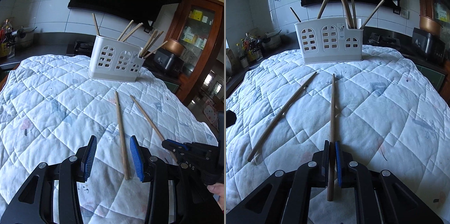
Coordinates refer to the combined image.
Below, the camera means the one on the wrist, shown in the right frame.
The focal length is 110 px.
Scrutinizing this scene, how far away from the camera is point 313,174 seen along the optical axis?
0.070 m

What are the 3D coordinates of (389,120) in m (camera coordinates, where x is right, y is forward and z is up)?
(0.081, 0.153, -0.012)

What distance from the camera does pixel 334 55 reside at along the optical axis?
287 mm

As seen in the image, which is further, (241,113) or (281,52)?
(281,52)

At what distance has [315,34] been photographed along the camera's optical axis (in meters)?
0.236

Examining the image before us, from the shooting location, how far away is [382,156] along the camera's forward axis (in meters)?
0.116

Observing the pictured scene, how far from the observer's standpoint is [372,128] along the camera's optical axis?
0.472 feet

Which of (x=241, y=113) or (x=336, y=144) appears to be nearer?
(x=336, y=144)

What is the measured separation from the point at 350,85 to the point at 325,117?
95 mm

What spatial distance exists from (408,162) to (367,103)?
0.115m

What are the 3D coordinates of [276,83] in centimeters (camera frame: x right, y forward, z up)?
(-16.4, 24.3, 8.0)

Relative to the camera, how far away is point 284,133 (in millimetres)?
141

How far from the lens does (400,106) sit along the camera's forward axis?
6.79 inches

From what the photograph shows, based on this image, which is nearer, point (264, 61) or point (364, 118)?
point (364, 118)

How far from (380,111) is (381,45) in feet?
2.163

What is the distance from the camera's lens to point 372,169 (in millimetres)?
106

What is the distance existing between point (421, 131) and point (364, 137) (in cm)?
10.4

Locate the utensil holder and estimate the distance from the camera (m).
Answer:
(329, 39), 0.249 m
